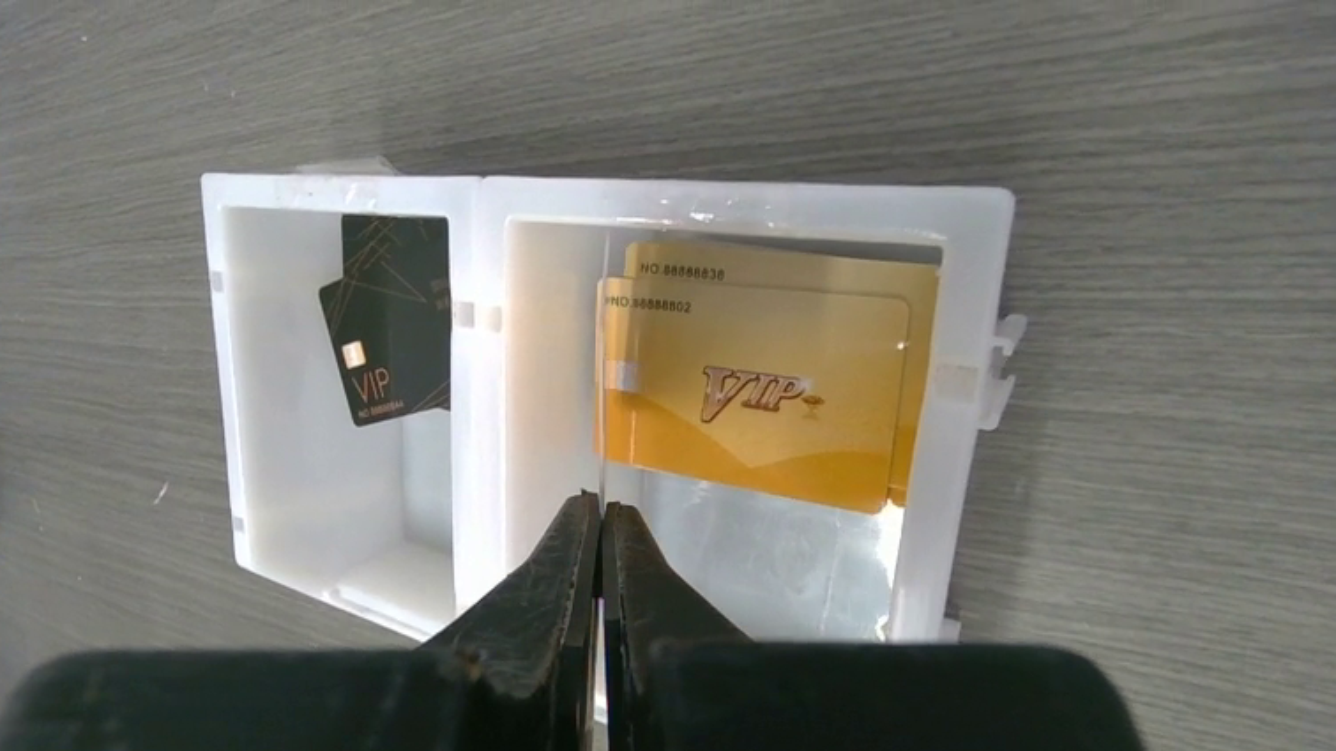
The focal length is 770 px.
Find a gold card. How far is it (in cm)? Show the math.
Position in the image: (748, 371)
Opposite edges: (599, 378), (897, 406)
Size in pixels = √((897 − 599)² + (406 − 378)²) = 299 px
True size ≈ 8.3 cm
Distance from the camera = focal length × true size ÷ size in pixels = 770 × 8.3 ÷ 299 = 21.4 cm
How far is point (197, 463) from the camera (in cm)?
43.6
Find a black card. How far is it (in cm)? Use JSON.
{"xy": [382, 301], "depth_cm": 26.8}
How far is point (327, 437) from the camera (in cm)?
30.0
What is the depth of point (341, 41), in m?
0.312
